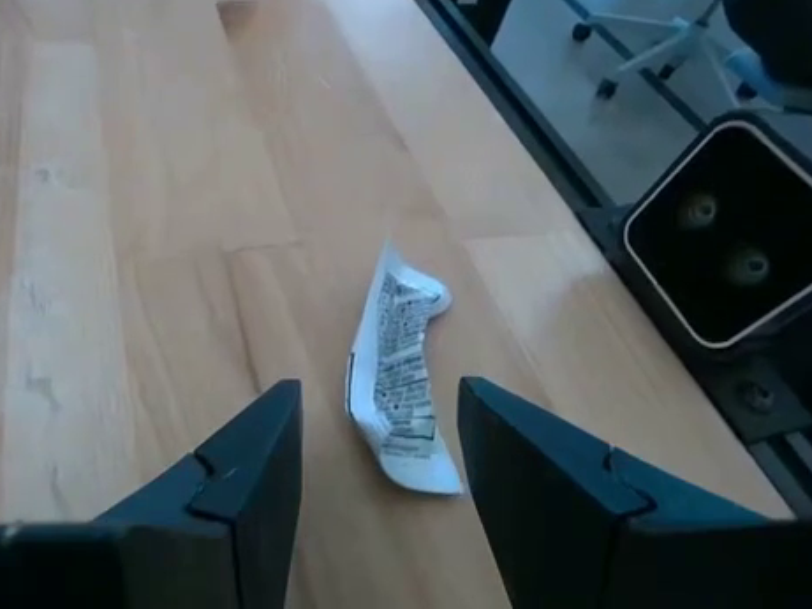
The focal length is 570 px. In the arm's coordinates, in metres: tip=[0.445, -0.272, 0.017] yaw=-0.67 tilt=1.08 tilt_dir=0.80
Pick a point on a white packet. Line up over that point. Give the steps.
White packet: pixel (391, 412)
Spot straight below the gripper: (360, 428)
Offset right in the image: about 0.007 m
Offset up in the image: about 0.006 m
Image right, in the arm's axes = (cos(yaw), sin(yaw)) = (cos(-0.67), sin(-0.67)) = (0.784, -0.621)
Image up, in the arm's axes = (-sin(yaw), cos(yaw)) = (0.621, 0.784)
Move = offset right * image right + offset up * image up = 0.007 * (0.784, -0.621) + 0.006 * (0.621, 0.784) = (0.009, 0.000) m
Goal = tip + move = (0.445, -0.272) + (0.009, 0.000) = (0.454, -0.272) m
Distance to move = sqrt(0.009^2 + 0.000^2) = 0.009 m
Lined up before moving (within 0.02 m)? 0.009 < 0.02, so yes
